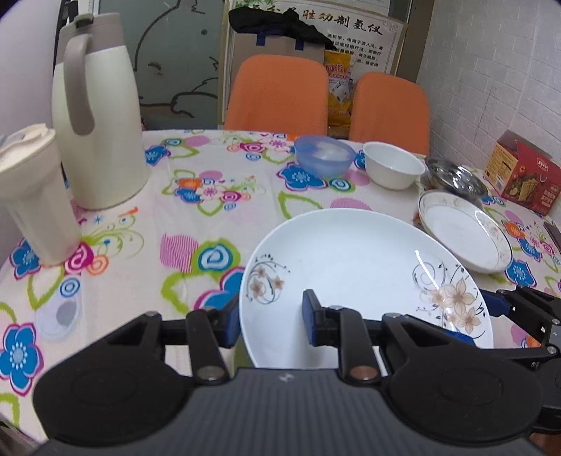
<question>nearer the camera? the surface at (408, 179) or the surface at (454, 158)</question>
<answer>the surface at (408, 179)</answer>
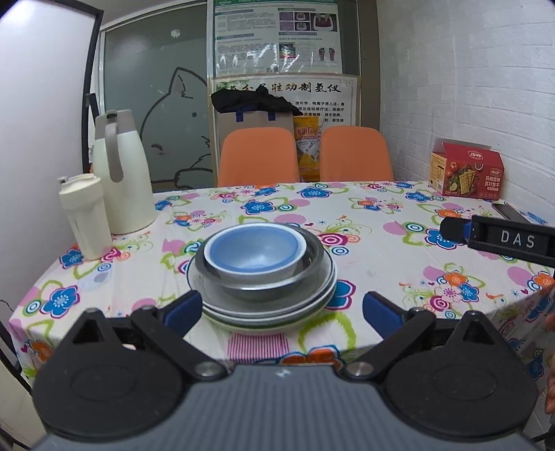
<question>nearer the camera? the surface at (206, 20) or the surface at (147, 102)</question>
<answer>the surface at (206, 20)</answer>
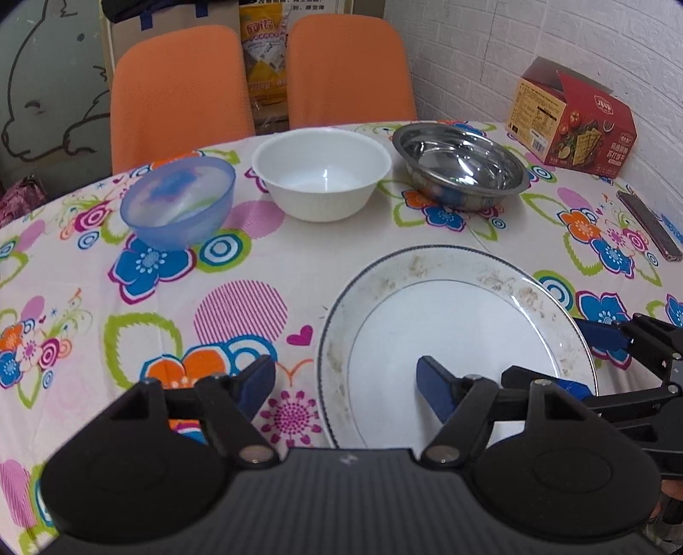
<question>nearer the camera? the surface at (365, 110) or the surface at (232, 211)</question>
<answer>the surface at (232, 211)</answer>
